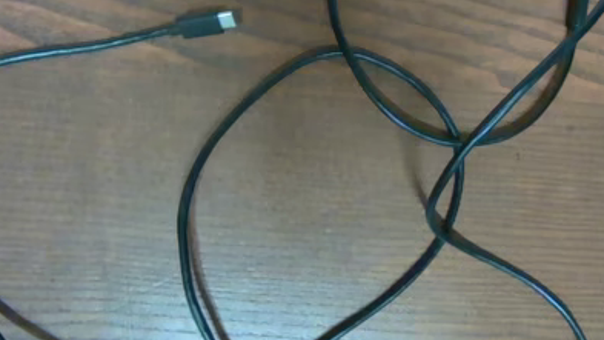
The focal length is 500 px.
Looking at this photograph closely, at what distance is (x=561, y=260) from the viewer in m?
0.27

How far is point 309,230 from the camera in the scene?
0.872 ft

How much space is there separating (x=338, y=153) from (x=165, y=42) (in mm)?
104

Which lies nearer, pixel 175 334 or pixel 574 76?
pixel 175 334

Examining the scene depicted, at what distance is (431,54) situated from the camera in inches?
10.93

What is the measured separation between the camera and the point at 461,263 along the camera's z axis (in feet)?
0.88

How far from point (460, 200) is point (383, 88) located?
0.248 feet

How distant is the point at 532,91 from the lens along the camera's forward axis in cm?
27.9

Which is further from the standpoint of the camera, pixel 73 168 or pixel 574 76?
pixel 574 76

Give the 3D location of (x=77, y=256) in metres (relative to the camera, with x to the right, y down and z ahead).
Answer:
(-0.109, 0.043, 0.258)

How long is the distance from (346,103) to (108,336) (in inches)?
6.65

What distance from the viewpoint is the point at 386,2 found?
10.96 inches

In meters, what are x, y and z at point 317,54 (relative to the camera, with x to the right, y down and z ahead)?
(0.009, -0.061, 0.272)

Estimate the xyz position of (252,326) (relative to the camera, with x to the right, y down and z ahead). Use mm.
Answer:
(-25, 82, 260)

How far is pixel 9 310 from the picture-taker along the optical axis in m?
0.25

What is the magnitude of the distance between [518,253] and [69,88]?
25.3 cm

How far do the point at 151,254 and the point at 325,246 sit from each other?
8.8 cm

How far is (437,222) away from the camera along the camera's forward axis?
0.27m

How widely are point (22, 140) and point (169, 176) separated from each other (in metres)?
0.07

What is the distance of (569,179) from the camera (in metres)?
0.28
